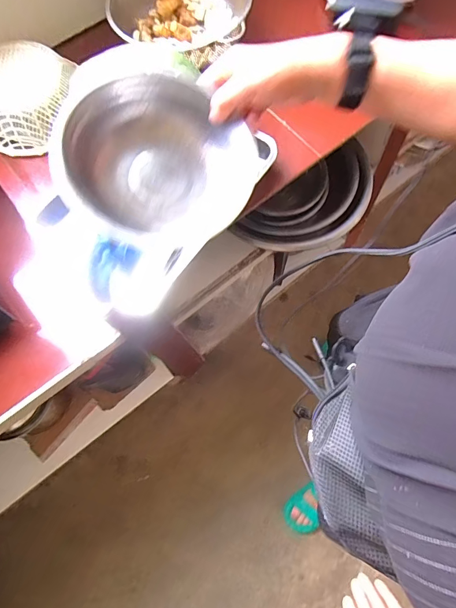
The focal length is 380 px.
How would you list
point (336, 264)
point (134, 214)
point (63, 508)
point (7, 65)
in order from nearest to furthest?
point (134, 214) → point (7, 65) → point (63, 508) → point (336, 264)

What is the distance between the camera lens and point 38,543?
1.295 metres

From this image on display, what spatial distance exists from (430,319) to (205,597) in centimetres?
136.8

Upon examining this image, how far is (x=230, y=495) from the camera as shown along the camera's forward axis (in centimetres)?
130.9

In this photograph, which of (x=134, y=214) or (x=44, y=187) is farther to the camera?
(x=44, y=187)

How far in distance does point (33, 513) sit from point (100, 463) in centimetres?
26.8

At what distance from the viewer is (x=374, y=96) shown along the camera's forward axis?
1.228 feet

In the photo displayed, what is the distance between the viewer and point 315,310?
1.442m

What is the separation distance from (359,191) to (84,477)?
128.9cm

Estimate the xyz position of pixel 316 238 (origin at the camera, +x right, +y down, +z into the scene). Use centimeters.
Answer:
(20.1, -14.4, 84.2)

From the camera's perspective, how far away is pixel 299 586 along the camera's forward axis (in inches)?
46.38

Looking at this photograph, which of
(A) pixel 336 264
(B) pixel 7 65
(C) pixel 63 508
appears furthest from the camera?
(A) pixel 336 264

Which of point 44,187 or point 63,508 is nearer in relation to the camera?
point 44,187

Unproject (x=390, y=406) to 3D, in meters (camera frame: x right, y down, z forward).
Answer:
(0.098, 0.062, 0.219)

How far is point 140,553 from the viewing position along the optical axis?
126.7cm

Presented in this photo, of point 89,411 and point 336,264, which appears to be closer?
point 89,411

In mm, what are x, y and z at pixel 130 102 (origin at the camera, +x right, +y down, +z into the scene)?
(-111, -231, 451)

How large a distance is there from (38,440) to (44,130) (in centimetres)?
93.8

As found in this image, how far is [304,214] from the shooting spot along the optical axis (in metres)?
0.922

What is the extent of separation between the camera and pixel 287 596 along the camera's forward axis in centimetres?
117.3

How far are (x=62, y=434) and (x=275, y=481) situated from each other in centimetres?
73.7

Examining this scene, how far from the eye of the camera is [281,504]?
1.273m

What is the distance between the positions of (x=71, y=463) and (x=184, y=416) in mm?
421
